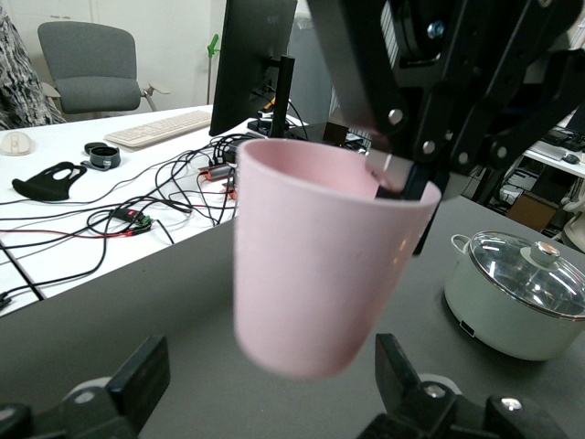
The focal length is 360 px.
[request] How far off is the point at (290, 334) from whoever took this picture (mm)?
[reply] About 177 mm.
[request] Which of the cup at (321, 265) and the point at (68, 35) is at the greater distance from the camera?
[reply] Looks like the point at (68, 35).
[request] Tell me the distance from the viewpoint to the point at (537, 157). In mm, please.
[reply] 1966 mm, roughly.
